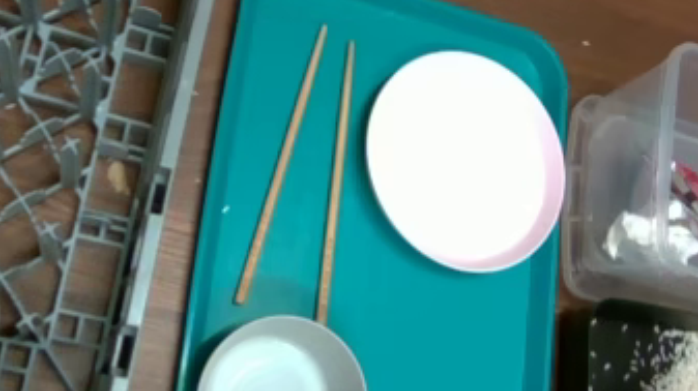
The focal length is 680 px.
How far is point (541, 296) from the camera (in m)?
0.57
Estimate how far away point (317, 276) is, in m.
0.52
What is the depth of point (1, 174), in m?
0.45
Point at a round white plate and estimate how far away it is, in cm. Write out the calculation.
Position in the image: (464, 160)
Edge pixels: (464, 52), (464, 269)
Span in pixels = 269 - 52 = 217 px
True span: about 18.4 cm
Depth = focal length * true span / span in pixels = 680 * 18.4 / 217 = 57.7 cm
